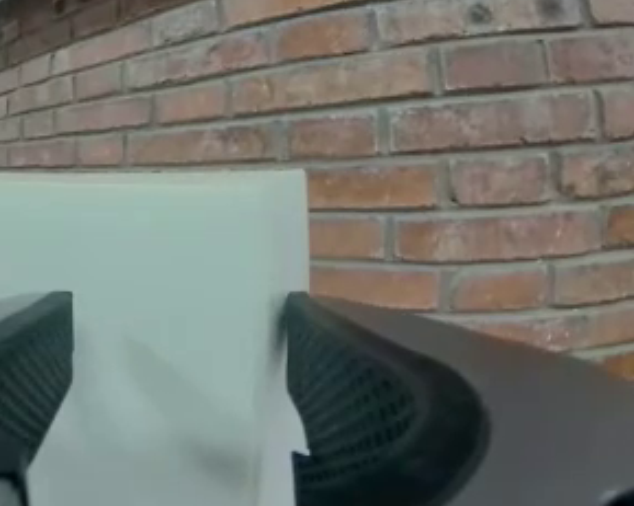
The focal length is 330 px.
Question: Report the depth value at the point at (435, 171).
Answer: It's 37.6 cm away.

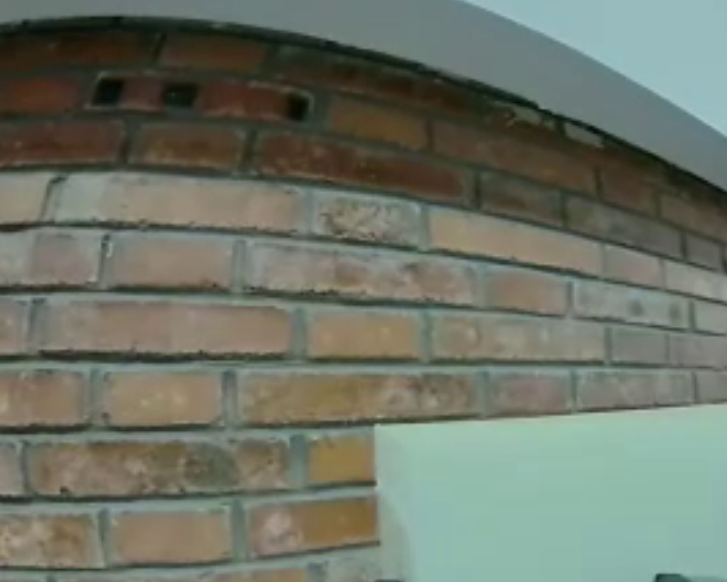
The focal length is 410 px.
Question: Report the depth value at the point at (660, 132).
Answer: It's 45.1 cm away.

